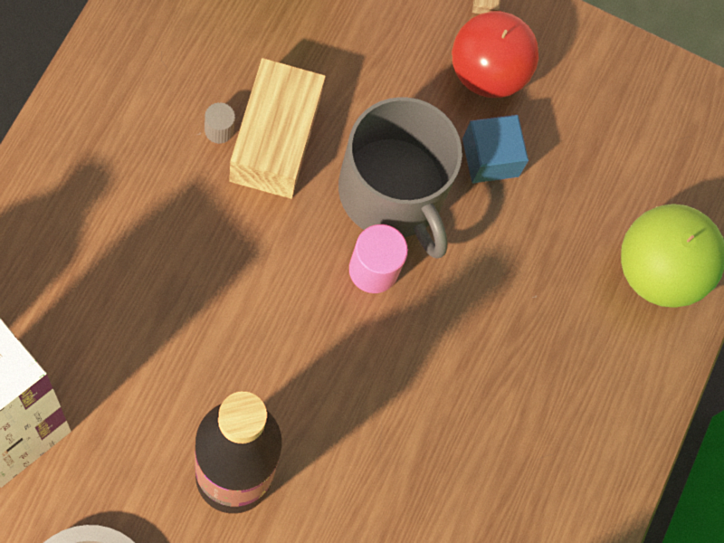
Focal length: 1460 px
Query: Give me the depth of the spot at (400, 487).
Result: 1155 millimetres
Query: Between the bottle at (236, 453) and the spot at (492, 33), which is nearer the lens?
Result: the bottle at (236, 453)
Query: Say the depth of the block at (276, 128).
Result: 1184 millimetres
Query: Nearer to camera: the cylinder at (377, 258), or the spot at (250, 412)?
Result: the spot at (250, 412)
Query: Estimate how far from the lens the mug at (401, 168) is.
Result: 1232 millimetres
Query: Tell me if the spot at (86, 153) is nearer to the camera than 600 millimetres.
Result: no
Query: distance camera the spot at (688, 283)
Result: 1162 millimetres
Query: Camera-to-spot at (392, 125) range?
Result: 1210 millimetres
